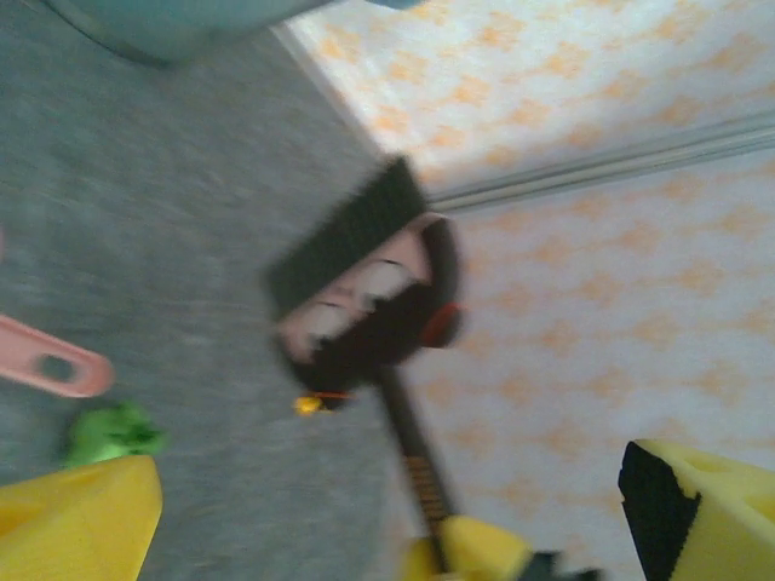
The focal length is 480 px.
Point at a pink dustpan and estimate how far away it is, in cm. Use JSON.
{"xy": [26, 345], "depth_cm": 25.7}
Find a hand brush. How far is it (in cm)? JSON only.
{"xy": [365, 293], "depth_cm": 29.0}
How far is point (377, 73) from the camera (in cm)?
63.6
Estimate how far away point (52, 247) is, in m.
0.305
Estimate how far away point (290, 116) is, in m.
0.549
